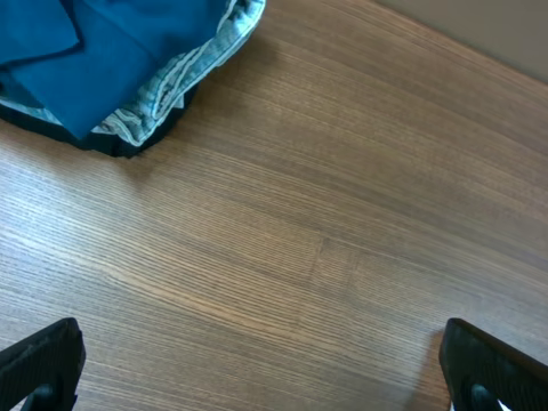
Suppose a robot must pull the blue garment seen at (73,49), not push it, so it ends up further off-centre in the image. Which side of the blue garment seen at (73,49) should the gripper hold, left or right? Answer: left
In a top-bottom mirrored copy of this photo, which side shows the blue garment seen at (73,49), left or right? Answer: left
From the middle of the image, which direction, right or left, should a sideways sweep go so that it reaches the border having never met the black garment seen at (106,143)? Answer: right
